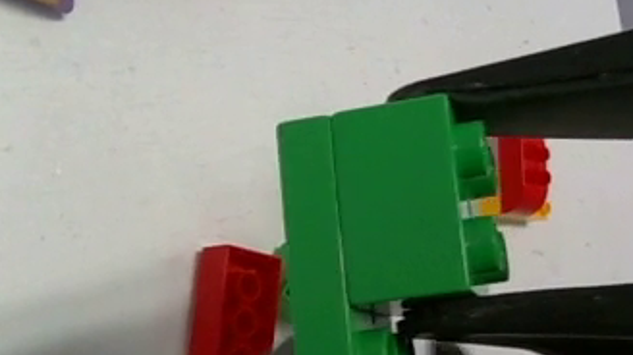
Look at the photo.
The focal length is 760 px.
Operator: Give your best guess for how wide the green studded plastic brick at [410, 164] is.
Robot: 0.027 m
